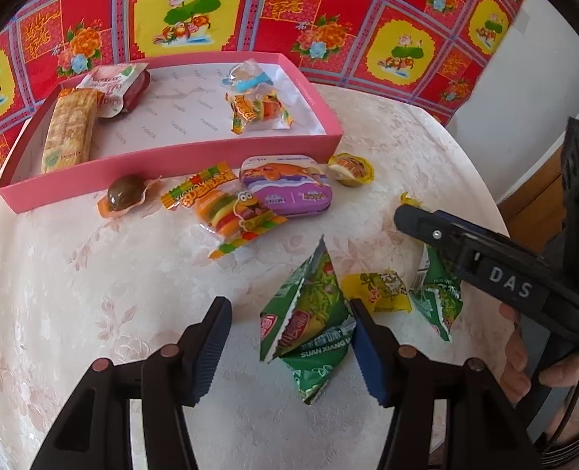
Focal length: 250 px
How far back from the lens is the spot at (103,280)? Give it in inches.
4.3 inches
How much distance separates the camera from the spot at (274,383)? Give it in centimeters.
10.8 centimeters
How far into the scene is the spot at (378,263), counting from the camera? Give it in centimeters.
16.0 centimeters
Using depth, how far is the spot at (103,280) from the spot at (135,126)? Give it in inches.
5.5 inches
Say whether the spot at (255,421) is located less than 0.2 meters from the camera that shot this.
yes
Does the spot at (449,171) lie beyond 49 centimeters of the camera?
no
